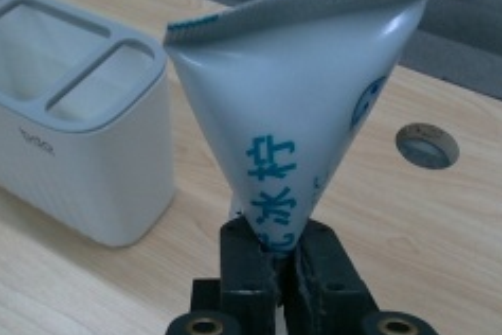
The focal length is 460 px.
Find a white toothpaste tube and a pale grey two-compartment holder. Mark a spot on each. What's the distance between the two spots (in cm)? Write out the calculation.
White toothpaste tube: at (284, 60), depth ≈ 7.4 cm
Pale grey two-compartment holder: at (22, 111), depth ≈ 21.3 cm
Difference across the image ≈ 10.9 cm
Depth difference = 21.3 - 7.4 = 13.9 cm
Straight-line distance = √(difference across the image² + depth difference²) = √(10.9² + 13.9²) = 17.7 cm
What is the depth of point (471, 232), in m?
0.318
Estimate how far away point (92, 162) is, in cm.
22.5
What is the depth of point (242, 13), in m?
0.071
